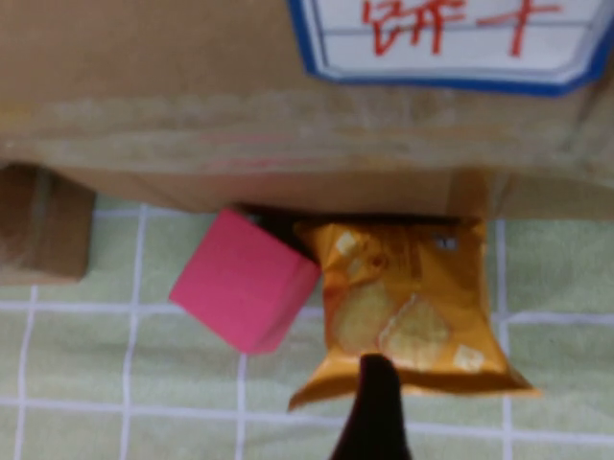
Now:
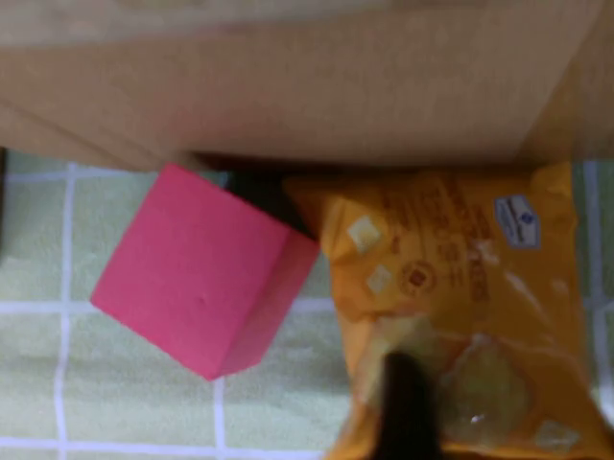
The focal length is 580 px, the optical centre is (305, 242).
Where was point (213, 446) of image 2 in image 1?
[236, 410]
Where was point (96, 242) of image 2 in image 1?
[158, 263]
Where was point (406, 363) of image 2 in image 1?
on the gripper
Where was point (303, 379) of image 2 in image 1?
[302, 365]
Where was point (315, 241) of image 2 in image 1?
[314, 267]
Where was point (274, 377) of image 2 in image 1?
[282, 362]
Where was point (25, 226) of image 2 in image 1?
[107, 249]
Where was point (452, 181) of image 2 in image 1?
[405, 231]
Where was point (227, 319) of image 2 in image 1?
[255, 314]
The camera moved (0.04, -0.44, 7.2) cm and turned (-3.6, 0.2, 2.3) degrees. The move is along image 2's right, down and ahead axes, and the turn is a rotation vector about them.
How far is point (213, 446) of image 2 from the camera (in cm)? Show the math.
In image 1: (236, 410)
Lens distortion: small
Without the rotation = (236, 410) rotated by (3.6, -0.2, -2.3) degrees = (241, 374)
Disparity in y = 374 - 446 = -72 px
Pixels from centre = 374 - 242 = 132 px
Depth = (focal length · move down - pixels from centre · move ahead) / disparity = (580 · (-0.44) - 132 · 7.2) / (-72) = (-255.2 - 950.4) / (-72) = -1205.6 / (-72) = 16.7 cm
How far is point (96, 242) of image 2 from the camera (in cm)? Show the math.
In image 1: (158, 263)
Lens distortion: small
Without the rotation = (158, 263) rotated by (3.6, -0.2, -2.3) degrees = (156, 232)
Disparity in x = 156 - 96 = 60 px
Pixels from centre = 156 - 305 = -149 px
Depth = (focal length · move right - pixels from centre · move ahead) / disparity = (580 · 0.04 - (-149) · 7.2) / 60 = (23.2 - (-1072.8)) / 60 = 1096 / 60 = 18.3 cm
